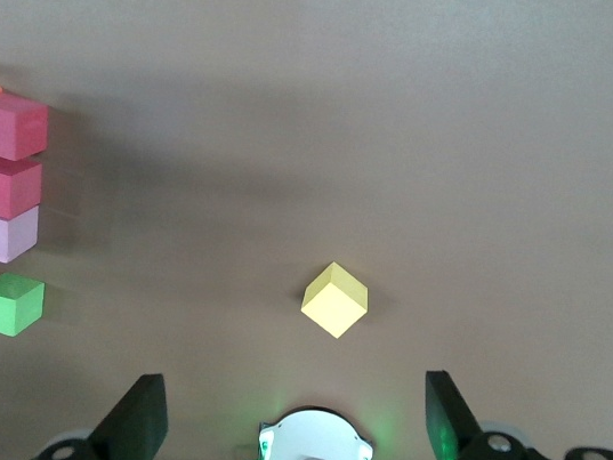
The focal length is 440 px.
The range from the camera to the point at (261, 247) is 61.6 centimetres.
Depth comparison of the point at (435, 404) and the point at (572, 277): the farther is the point at (572, 277).
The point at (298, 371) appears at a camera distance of 69.5 centimetres.
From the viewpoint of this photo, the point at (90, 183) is 60.8 centimetres away.
